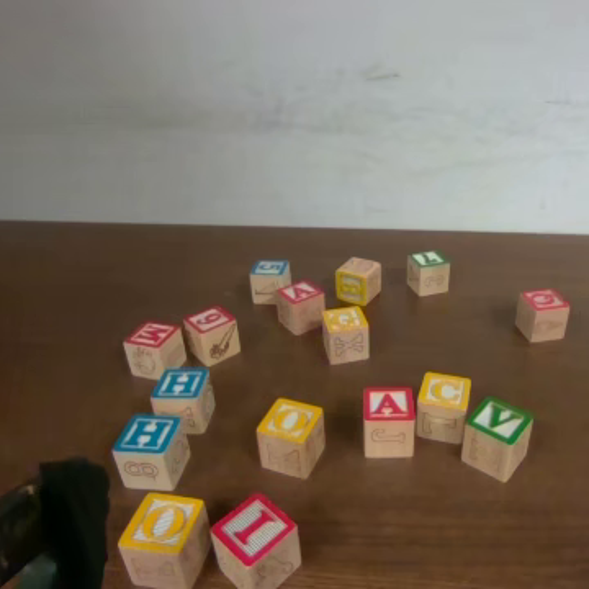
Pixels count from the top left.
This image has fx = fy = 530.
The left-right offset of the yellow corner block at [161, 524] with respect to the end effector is 9.7 cm left.
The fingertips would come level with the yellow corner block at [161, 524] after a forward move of 10.6 cm.
